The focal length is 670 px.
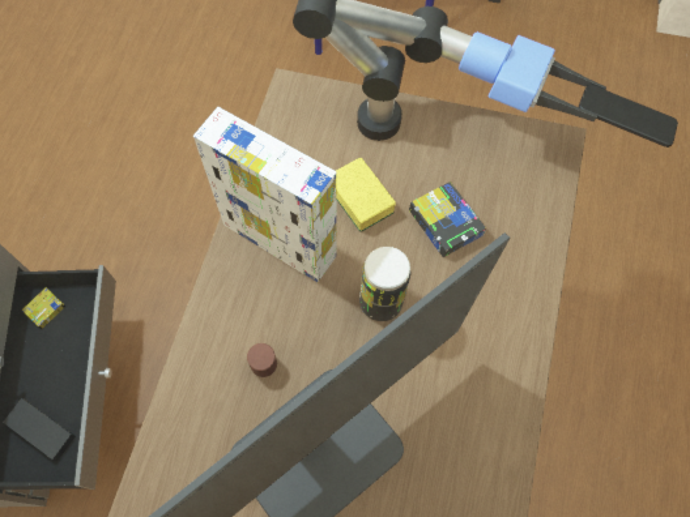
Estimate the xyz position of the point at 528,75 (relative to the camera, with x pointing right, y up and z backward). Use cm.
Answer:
(27.9, 28.2, -106.3)

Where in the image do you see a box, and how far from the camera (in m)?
(271, 192), 0.906 m

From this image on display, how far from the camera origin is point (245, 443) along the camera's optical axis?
2.028ft

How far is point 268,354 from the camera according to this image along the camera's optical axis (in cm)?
102.0

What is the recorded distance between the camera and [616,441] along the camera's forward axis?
1959 millimetres

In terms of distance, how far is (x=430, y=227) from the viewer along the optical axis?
112.4 cm

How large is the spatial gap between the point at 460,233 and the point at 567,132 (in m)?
0.297

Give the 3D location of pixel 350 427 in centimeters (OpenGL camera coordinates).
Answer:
(0.7, -25.2, -101.4)

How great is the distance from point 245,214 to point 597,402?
1.378 metres

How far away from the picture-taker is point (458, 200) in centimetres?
114.5

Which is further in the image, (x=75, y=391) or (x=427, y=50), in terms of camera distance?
(x=75, y=391)

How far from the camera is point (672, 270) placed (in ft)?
7.099

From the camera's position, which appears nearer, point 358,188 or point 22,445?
point 358,188

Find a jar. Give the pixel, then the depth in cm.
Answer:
[384, 283], 95.5 cm

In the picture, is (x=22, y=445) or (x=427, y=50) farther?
(x=22, y=445)

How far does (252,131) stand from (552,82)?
1.811 m

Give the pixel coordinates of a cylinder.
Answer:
(262,359)

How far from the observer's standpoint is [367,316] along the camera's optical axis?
1.087 metres

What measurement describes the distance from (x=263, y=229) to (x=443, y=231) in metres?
0.297

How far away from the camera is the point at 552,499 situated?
1.895 meters
